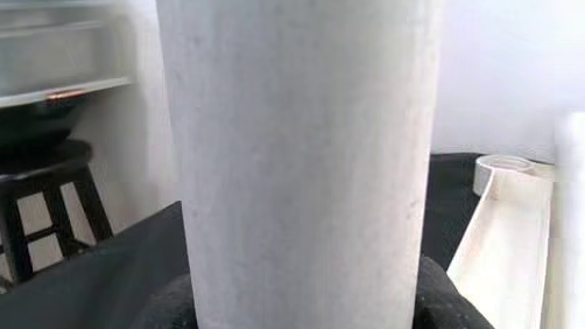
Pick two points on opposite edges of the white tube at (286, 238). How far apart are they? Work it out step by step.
True size ~ 3.1 cm
Edges: (187, 238), (418, 238)
Apparent size = 418 - 187 = 231 px
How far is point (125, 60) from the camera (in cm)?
90.1
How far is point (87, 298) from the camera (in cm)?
32.3
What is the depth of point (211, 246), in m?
0.060
